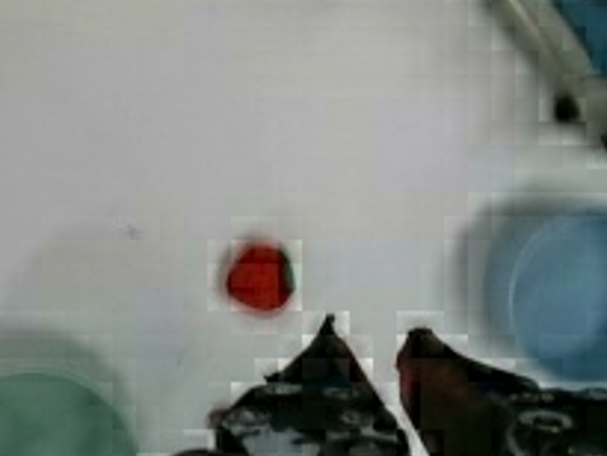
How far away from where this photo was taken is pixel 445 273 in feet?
1.567

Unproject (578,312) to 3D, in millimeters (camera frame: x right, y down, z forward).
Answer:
(146, 45, 503)

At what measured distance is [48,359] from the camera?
1.448ft

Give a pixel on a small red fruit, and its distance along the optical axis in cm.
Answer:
[259, 273], 45.5 cm

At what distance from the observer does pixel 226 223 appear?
45.0cm

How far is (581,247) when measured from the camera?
49.8 cm

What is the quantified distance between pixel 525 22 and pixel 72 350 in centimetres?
27.8

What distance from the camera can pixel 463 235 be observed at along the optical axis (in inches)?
18.82

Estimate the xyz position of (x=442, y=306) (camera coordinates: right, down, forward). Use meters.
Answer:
(0.071, 0.040, 0.478)

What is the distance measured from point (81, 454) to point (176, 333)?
0.251 feet

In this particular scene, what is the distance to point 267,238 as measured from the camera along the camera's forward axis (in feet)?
1.495

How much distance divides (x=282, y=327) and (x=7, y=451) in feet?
0.496

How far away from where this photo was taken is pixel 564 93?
1.569ft

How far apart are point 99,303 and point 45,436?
0.072 metres

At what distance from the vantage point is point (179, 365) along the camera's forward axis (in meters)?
0.452
